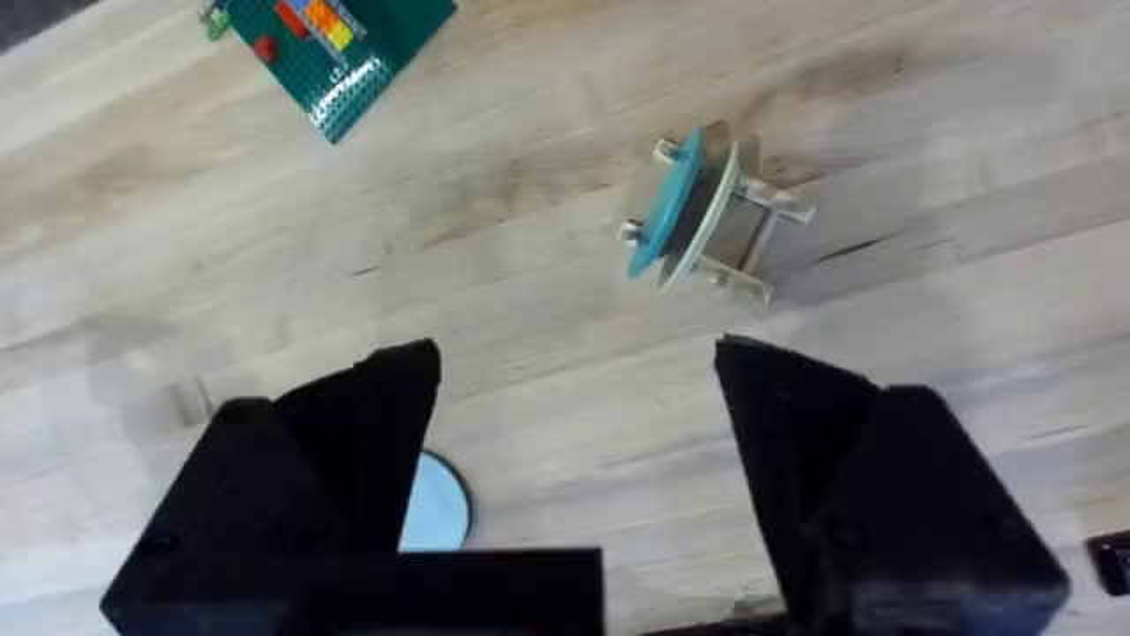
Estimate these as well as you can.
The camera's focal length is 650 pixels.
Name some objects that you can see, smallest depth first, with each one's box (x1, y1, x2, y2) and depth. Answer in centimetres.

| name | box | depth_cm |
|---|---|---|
| blue plate | [629, 129, 703, 279] | 40.4 |
| green lego baseplate | [217, 0, 456, 143] | 55.8 |
| light blue round lid | [399, 452, 471, 551] | 59.2 |

